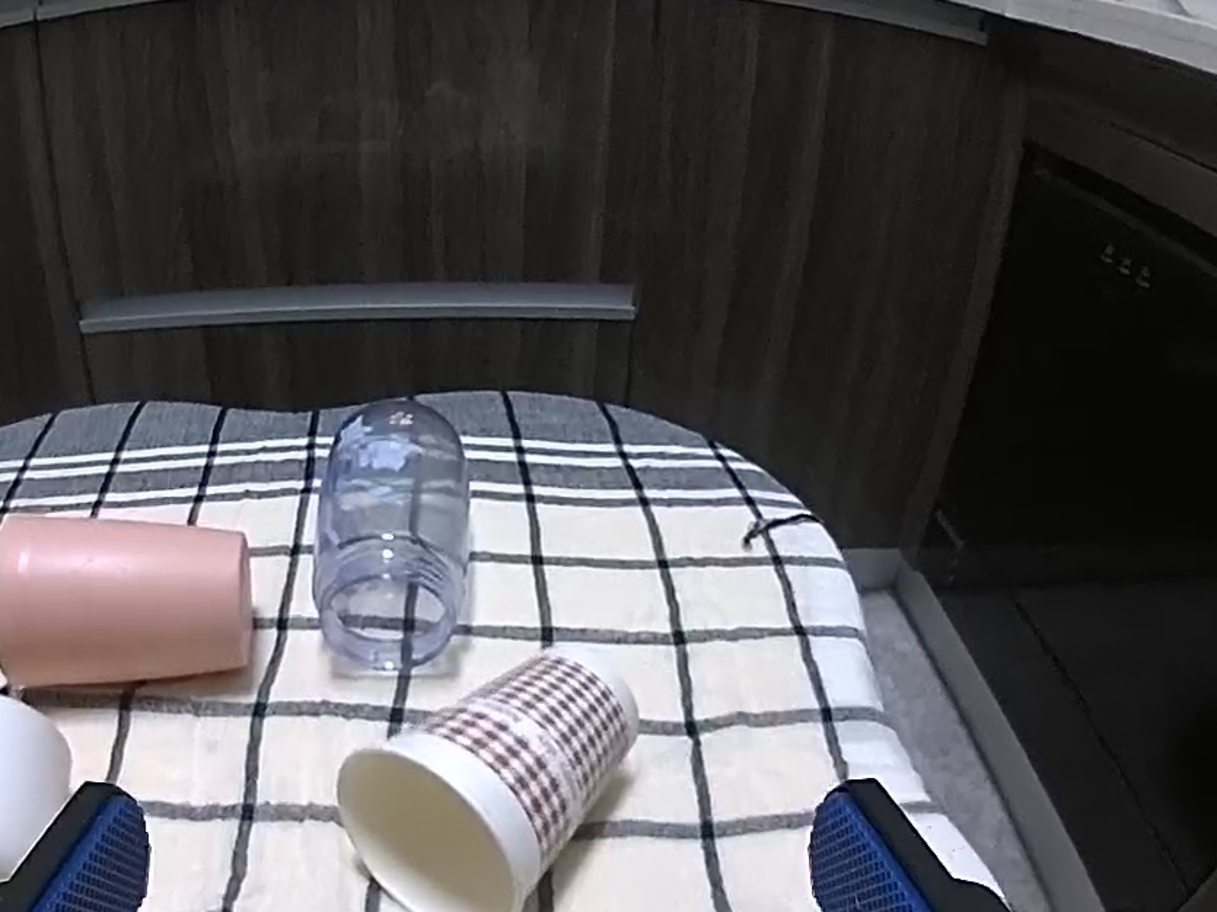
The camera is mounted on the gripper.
To crop away whatever lies beyond the pink cup at (x=88, y=599), on the side opposite the paper cup at (x=468, y=803), which edge of the image would you trim, left or right? left
After mirroring the image left-to-right, which would appear higher, the pink cup at (x=88, y=599) or the paper cup at (x=468, y=803)? the pink cup
Does moving the pink cup at (x=88, y=599) leftward, as the camera sees it, eat into the gap between it and the paper cup at (x=468, y=803)? no
